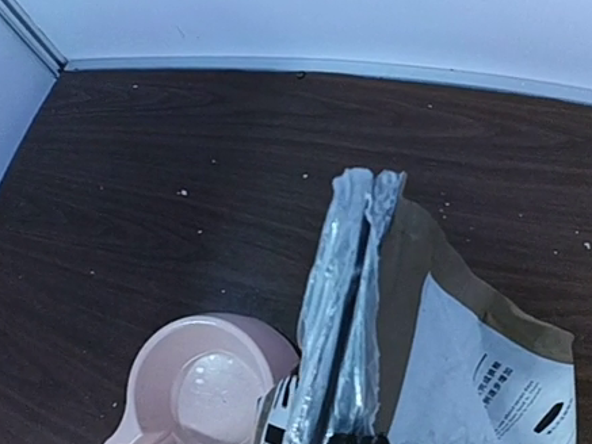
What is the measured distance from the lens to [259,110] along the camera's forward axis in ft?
1.701

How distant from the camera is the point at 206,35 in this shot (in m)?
0.558

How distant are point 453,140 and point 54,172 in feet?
1.701

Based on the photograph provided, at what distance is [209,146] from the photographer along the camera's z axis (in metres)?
0.516

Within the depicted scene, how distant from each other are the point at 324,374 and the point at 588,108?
0.456 meters

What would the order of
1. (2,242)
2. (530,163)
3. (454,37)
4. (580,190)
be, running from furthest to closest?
(2,242) > (454,37) > (530,163) > (580,190)

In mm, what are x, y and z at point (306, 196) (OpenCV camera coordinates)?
(11, -25, 454)

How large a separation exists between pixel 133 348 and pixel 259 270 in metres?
0.156

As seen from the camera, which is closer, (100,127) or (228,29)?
(228,29)

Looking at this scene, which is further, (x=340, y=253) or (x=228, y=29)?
(x=228, y=29)

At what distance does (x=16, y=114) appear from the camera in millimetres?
682

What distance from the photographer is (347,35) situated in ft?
1.599

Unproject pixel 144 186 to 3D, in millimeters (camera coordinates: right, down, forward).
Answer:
(-179, -41, 522)

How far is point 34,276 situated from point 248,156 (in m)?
0.316

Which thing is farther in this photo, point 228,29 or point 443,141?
point 228,29

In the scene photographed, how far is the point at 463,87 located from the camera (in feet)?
1.495

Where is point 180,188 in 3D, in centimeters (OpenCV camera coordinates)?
(-12.9, -3.6, 50.3)

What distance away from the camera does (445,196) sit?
0.412 metres

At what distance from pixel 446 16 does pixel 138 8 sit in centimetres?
39.4

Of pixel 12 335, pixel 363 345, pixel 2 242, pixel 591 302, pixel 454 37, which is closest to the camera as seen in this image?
pixel 363 345

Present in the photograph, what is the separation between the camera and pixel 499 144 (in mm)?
417

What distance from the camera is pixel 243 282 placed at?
43.5 cm

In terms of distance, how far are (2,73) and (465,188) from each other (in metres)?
0.727
